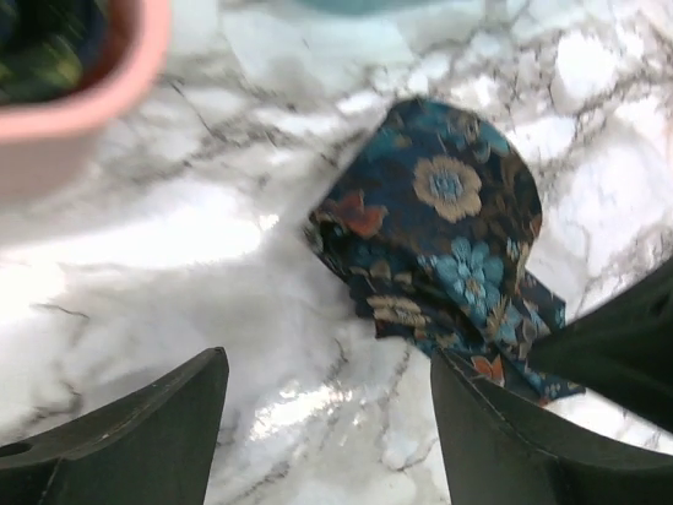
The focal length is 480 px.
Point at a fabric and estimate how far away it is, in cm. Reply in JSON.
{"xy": [429, 223], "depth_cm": 16.5}
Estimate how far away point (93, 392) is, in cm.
16.2
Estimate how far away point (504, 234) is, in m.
0.179
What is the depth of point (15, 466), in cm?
6.2
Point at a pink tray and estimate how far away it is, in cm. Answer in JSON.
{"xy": [53, 137], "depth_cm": 8.7}
